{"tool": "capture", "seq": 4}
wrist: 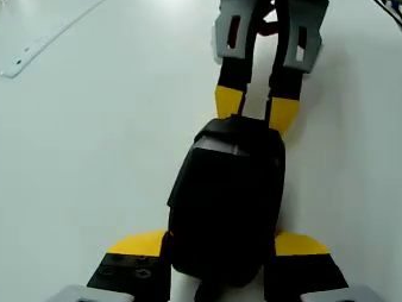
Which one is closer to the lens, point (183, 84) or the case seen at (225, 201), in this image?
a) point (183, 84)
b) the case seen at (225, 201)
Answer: b
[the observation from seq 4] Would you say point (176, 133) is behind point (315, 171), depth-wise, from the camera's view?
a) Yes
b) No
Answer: a
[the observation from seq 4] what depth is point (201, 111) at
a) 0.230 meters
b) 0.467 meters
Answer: a
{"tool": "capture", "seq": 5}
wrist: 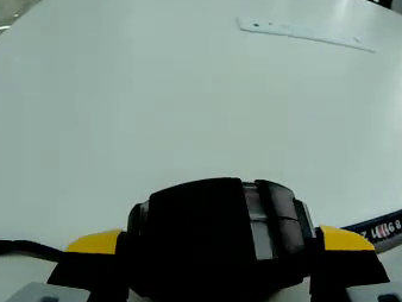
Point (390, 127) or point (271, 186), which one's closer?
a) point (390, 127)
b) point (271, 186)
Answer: b
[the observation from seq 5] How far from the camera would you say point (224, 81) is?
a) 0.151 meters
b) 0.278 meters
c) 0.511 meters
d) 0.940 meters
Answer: b
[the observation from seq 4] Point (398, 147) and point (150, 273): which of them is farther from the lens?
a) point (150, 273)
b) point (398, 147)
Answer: b
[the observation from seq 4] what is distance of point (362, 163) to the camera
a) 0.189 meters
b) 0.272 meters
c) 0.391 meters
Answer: a
